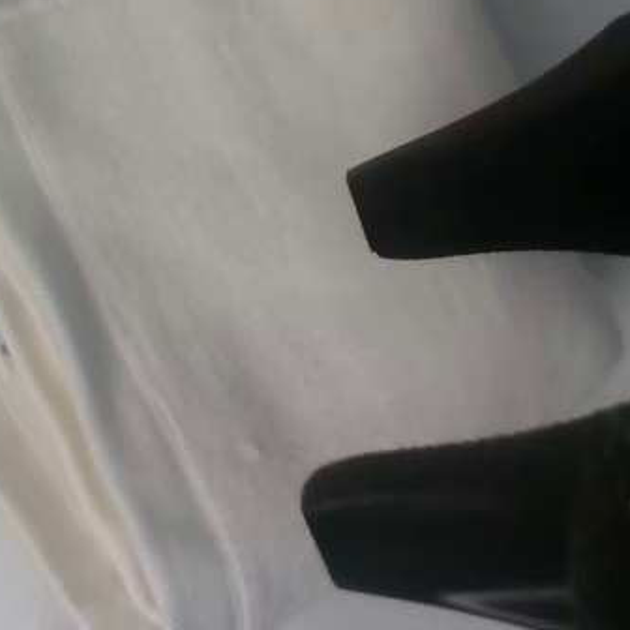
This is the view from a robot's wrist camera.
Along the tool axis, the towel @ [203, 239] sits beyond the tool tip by 16.3 cm.
